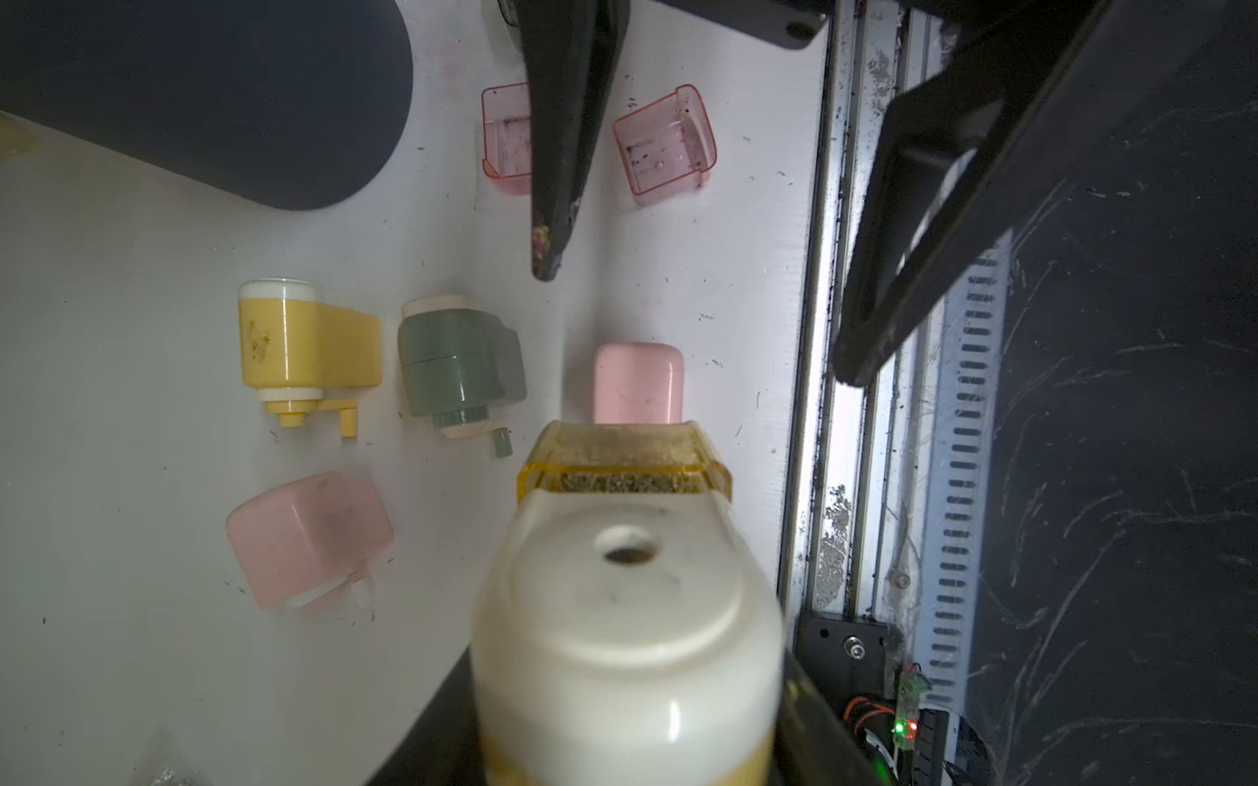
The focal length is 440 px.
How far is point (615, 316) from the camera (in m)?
0.325
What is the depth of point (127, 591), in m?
0.367
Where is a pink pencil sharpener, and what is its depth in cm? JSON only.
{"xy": [308, 530], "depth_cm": 27.3}
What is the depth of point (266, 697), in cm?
35.7
